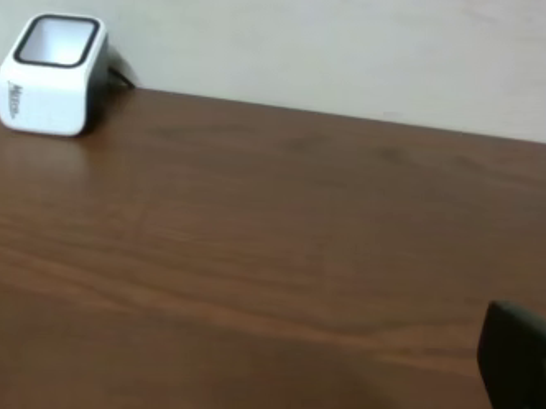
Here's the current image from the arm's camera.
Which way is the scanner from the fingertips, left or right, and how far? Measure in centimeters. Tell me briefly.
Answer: About 13.5 cm left.
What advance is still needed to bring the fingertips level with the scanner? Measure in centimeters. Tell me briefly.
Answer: 41.2 cm ahead.
